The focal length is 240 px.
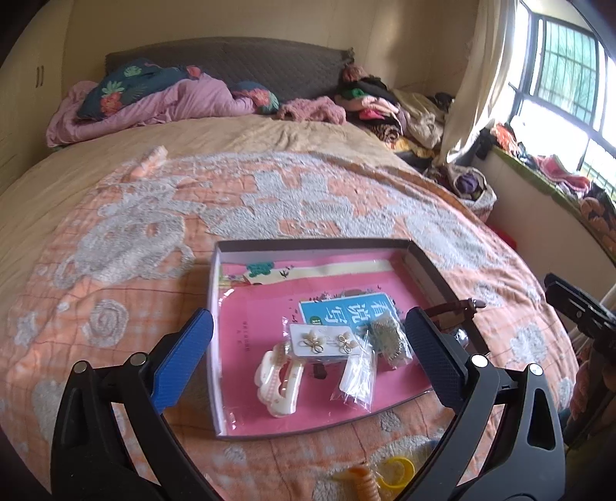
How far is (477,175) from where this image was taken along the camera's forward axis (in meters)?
1.30

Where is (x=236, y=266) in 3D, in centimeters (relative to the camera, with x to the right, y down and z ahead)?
(-9.4, 2.8, 30.4)

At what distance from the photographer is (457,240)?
46.7 centimetres

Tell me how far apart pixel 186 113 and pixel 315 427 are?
1.40 m

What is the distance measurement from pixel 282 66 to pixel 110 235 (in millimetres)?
1827

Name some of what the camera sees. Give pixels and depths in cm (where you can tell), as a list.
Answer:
- small clear bag (355,379)
- shallow grey box (308,243): 32.4 cm
- yellow ring (396,468)
- earring card (323,340): 19.9 cm
- foil packet (387,339): 23.4 cm
- cream hair clip (278,379): 17.5 cm

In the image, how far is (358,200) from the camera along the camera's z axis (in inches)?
20.75

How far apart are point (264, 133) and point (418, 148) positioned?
3.905 ft

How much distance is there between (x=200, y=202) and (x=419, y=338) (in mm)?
420

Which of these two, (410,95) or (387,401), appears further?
(410,95)

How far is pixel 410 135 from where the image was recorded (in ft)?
4.88

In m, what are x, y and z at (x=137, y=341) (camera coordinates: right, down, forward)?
(-0.182, 0.102, 0.190)

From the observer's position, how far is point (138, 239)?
0.30m

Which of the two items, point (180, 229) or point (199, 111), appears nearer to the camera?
point (180, 229)

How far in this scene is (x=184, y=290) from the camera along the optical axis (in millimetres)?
256

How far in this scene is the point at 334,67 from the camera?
5.095 ft

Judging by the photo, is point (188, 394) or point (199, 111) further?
point (199, 111)

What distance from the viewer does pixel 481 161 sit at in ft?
4.84
